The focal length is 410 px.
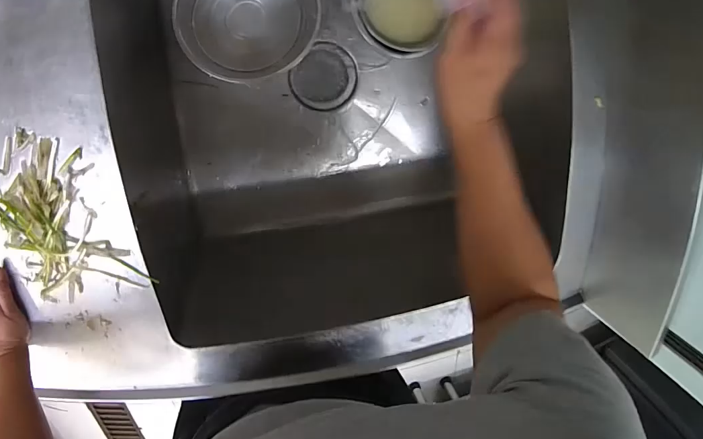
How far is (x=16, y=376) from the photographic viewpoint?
336 mm

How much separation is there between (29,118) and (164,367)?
32.6 cm

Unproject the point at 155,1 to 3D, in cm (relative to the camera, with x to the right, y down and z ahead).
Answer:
(-29.7, -33.7, 52.2)

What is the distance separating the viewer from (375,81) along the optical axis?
0.673 meters

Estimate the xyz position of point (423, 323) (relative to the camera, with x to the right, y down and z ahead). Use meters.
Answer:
(0.092, 0.132, 0.505)

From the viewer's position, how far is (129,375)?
17.30 inches

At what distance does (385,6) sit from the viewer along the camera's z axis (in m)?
0.554

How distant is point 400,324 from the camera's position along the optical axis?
0.496m

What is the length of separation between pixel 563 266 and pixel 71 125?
627mm

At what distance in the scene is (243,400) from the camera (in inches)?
16.95

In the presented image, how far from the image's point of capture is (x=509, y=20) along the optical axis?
0.299 metres

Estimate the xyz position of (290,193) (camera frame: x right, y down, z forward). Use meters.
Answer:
(-0.105, -0.045, 0.709)

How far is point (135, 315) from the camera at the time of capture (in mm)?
409

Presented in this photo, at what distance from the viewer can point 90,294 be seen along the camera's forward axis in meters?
0.388
